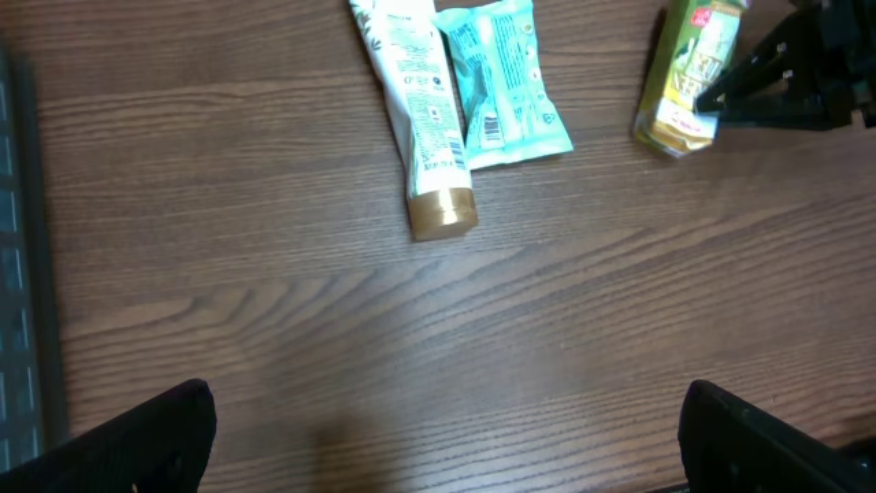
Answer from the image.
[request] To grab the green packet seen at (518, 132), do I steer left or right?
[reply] Right, judging by the image.
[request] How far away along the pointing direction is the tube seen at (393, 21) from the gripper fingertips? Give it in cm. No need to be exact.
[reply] Approximately 30 cm.
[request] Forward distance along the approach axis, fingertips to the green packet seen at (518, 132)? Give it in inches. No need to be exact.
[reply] Approximately 11 in.
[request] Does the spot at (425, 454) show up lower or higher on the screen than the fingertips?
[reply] The spot at (425, 454) is lower in the photo.
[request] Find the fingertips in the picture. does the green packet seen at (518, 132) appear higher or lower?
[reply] The green packet seen at (518, 132) is higher in the picture.
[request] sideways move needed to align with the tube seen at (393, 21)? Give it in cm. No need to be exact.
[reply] Roughly 4 cm to the left.
